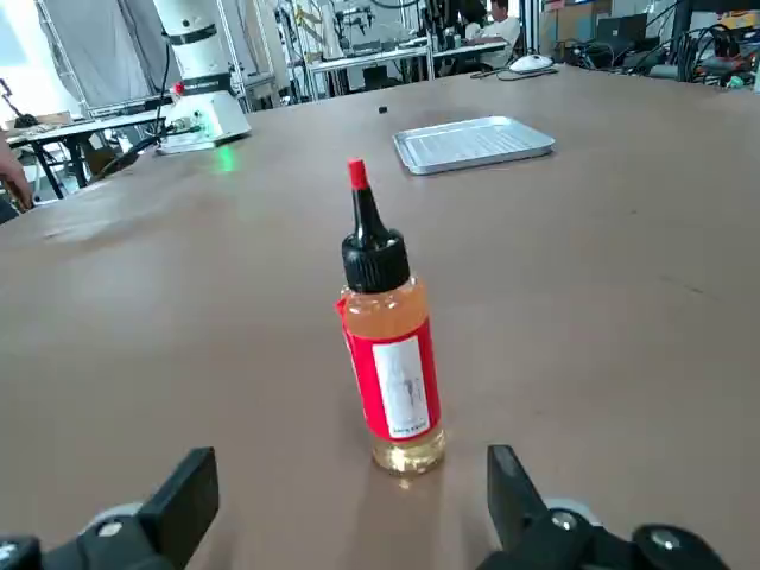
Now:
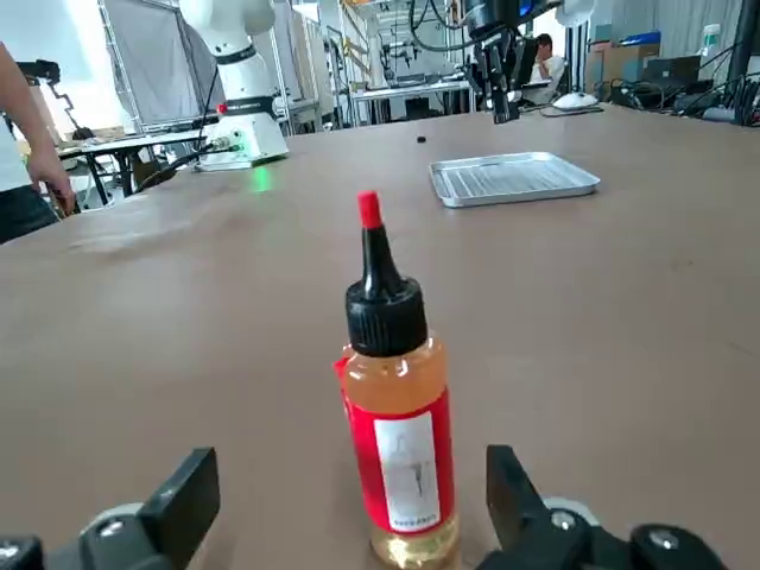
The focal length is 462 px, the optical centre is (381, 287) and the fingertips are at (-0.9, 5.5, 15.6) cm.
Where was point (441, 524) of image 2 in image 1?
[430, 430]
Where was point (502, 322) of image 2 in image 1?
[471, 273]
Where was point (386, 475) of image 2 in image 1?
[384, 391]
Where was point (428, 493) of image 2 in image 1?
[418, 405]
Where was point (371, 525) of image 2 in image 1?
[373, 438]
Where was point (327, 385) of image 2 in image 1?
[316, 341]
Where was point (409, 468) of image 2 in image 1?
[402, 384]
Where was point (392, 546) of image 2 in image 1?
[392, 455]
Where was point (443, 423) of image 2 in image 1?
[427, 345]
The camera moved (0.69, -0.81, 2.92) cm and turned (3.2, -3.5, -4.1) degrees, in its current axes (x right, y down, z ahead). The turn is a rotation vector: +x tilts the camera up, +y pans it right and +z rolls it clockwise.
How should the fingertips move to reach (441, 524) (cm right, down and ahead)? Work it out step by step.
In image 1: (430, 430)
Lens distortion: small
Corrected for the turn = (430, 430) rotated by (-3.2, 3.5, 4.1) degrees = (448, 464)
Parallax in y = 464 − 524 = -60 px
Pixels from centre = 464 − 287 = 177 px
Depth = (focal length × move down − pixels from centre × move ahead) ÷ parallax = (462 × (-0.81) − 177 × 2.92) ÷ (-60) = (-374.22 − 516.84) ÷ (-60) = -891.06 ÷ (-60) = 14.9 cm
Right of the camera = (x − centre x) × depth ÷ focal length = (441 − 381) × 14.9 ÷ 462 = 1.9 cm
Down from the camera = (y − centre y) × depth ÷ focal length = (524 − 287) × 14.9 ÷ 462 = 7.6 cm
From the fingertips = (right, down, depth) − fingertips = (1.9, 7.6, 14.9) − (-0.9, 5.5, 15.6) = (2.8, 2.1, -0.7) cm
Between the fingers? no
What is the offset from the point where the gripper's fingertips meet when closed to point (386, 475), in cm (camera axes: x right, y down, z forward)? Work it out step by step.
In image 1: (384, 391)
Lens distortion: small
Corrected for the turn = (384, 391) rotated by (-3.2, 3.5, 4.1) degrees = (404, 420)
Parallax in y = 420 − 475 = -55 px
Pixels from centre = 420 − 287 = 133 px
Depth = (focal length × move down − pixels from centre × move ahead) ÷ parallax = (462 × (-0.81) − 133 × 2.92) ÷ (-55) = (-374.22 − 388.36) ÷ (-55) = -762.58 ÷ (-55) = 13.9 cm
Right of the camera = (x − centre x) × depth ÷ focal length = (386 − 381) × 13.9 ÷ 462 = 0.2 cm
Down from the camera = (y − centre y) × depth ÷ focal length = (475 − 287) × 13.9 ÷ 462 = 5.7 cm
From the fingertips = (right, down, depth) − fingertips = (0.2, 5.7, 13.9) − (-0.9, 5.5, 15.6) = (1.1, 0.2, -1.7) cm
Between the fingers? yes
